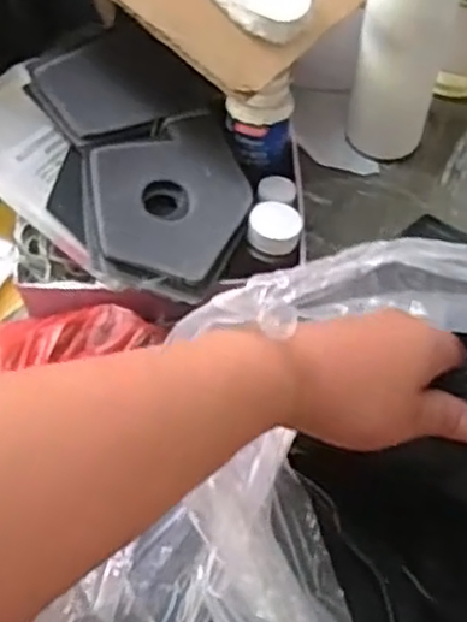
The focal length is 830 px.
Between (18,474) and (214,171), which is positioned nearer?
(18,474)

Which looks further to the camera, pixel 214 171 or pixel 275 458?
pixel 214 171

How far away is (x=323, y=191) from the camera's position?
668 mm

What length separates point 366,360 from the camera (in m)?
0.369

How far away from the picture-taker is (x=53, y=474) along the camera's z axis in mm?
300

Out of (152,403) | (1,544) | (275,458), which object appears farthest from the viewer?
(275,458)

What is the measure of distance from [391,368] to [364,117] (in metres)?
0.333

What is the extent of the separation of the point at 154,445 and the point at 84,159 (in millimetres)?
302

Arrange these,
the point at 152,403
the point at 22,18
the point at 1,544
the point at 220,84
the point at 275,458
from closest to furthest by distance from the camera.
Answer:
the point at 1,544 < the point at 152,403 < the point at 275,458 < the point at 220,84 < the point at 22,18

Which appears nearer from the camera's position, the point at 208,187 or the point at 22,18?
the point at 208,187

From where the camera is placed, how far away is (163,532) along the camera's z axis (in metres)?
0.473

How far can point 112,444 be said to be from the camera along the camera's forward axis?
0.312m

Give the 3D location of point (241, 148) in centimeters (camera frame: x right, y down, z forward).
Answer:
(0.6, -12.1, 60.8)

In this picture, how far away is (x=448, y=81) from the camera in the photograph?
718mm

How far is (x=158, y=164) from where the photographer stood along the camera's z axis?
57.5cm

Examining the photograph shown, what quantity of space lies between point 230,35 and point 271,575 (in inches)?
13.02

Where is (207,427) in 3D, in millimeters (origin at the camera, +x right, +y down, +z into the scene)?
(-10, 46, 336)

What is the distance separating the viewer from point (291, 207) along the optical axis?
59.0 centimetres

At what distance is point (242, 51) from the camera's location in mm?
524

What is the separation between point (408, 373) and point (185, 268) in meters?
0.208

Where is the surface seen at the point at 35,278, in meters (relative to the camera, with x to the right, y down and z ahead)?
(-0.138, -0.023, 0.582)

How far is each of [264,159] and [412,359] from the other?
10.61 inches

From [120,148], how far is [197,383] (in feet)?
0.923
